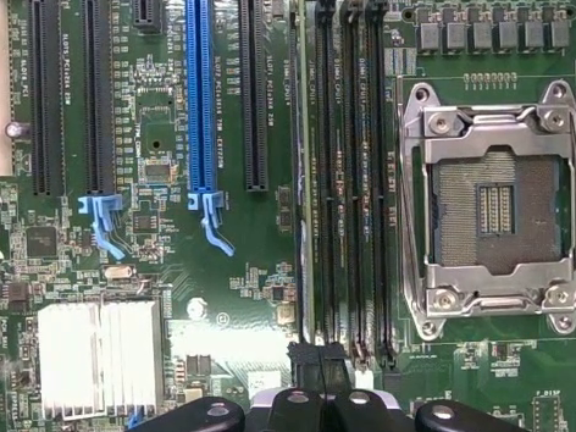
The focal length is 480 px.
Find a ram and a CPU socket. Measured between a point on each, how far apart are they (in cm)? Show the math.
Ram: at (299, 164), depth ≈ 17.9 cm
CPU socket: at (499, 208), depth ≈ 19.2 cm
Difference across the image ≈ 8.2 cm
Depth difference = 19.2 - 17.9 = 1.3 cm
Straight-line distance = √(difference across the image² + depth difference²) = √(8.2² + 1.3²) = 8.3 cm
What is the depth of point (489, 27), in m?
0.190
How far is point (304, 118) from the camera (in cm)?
16.2
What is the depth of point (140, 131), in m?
0.192
